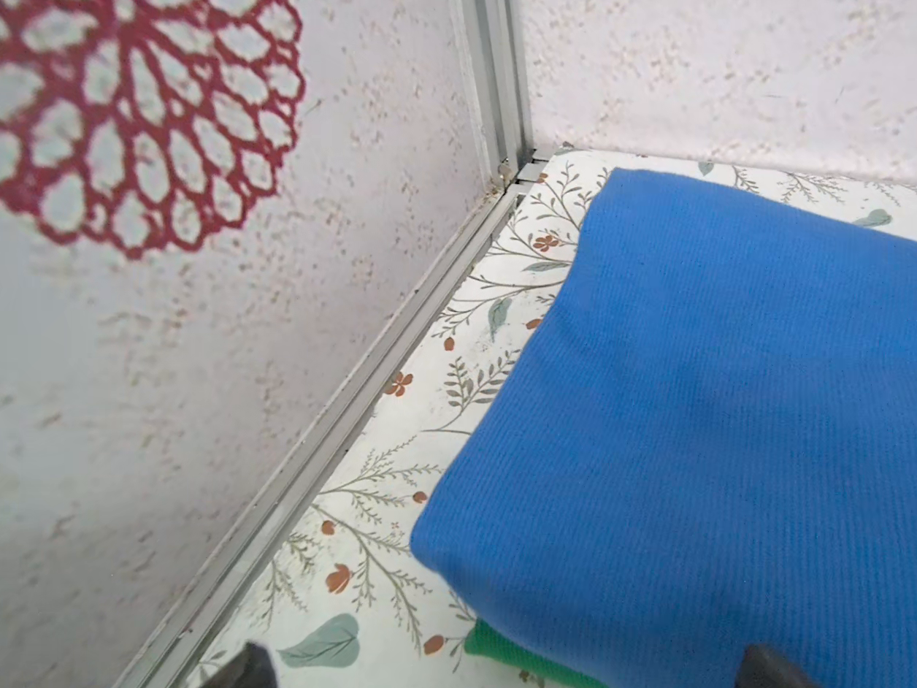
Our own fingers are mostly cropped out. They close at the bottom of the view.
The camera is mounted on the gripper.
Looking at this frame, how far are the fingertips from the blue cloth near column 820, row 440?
My estimate: 0.104m.
